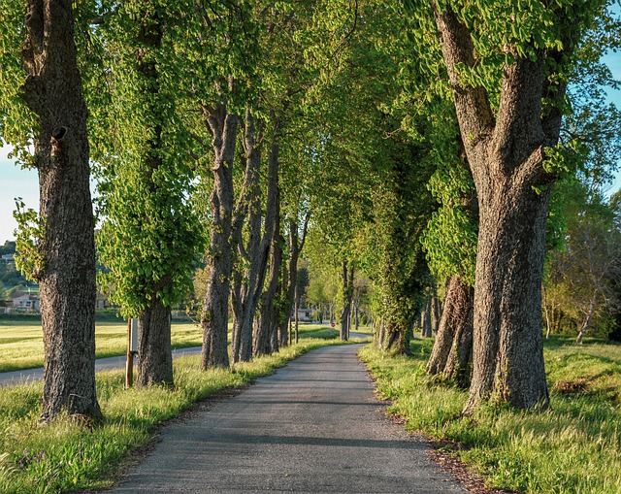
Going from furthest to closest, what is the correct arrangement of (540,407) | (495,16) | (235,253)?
1. (235,253)
2. (540,407)
3. (495,16)

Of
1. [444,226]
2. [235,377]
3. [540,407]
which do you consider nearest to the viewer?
[540,407]

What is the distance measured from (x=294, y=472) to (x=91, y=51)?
7890 mm

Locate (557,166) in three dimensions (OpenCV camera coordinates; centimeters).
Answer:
(366, -119, 821)

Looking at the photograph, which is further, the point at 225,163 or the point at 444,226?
the point at 225,163

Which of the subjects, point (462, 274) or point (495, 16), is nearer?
point (495, 16)

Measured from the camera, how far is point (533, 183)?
8.70 metres

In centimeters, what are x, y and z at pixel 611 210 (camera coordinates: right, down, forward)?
(2449, -300, 4503)

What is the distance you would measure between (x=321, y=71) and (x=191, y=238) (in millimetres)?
4900

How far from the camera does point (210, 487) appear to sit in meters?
5.81

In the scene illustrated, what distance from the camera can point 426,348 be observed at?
3588cm

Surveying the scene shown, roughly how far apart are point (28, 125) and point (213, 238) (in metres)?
9.05

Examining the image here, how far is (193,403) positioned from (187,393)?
0.39 m

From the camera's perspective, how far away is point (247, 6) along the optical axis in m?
10.5

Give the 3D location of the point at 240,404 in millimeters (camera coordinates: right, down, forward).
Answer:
(-1537, 3434, 12102)

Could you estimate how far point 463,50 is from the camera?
30.1 ft

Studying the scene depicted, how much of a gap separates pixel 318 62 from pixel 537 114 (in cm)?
578

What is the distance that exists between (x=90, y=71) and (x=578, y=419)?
1017 cm

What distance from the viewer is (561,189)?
1345 centimetres

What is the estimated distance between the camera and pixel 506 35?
752 cm

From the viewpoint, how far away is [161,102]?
1123cm

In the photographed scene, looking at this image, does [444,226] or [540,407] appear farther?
[444,226]

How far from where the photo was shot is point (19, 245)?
8.26 metres
